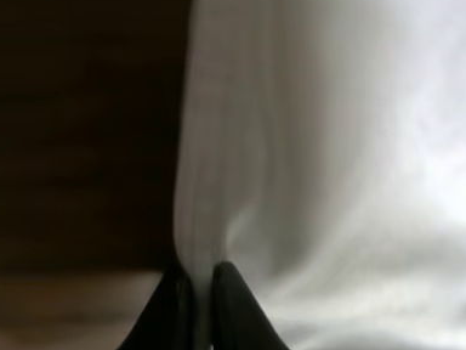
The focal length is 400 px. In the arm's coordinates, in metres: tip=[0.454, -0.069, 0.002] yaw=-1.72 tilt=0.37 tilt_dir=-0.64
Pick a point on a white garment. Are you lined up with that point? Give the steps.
White garment: at (385, 165)
Going straight down, the gripper lands at: (194, 267)
Error right in the picture ≈ 0.053 m
Error up in the picture ≈ 0.026 m
Picture right, in the arm's axes = (cos(yaw), sin(yaw)) = (cos(-1.72), sin(-1.72)) = (-0.149, -0.989)
Picture up, in the arm's axes = (-sin(yaw), cos(yaw)) = (0.989, -0.149)
Move = error right * picture right + error up * picture up = 0.053 * (-0.149, -0.989) + 0.026 * (0.989, -0.149) = (0.018, -0.056) m
Target = tip + move = (0.454, -0.069) + (0.018, -0.056) = (0.472, -0.125) m
Distance to move = sqrt(0.018^2 + (-0.056)^2) = 0.059 m
Lined up (within 0.02 m)? 0.059 >= 0.02, so no
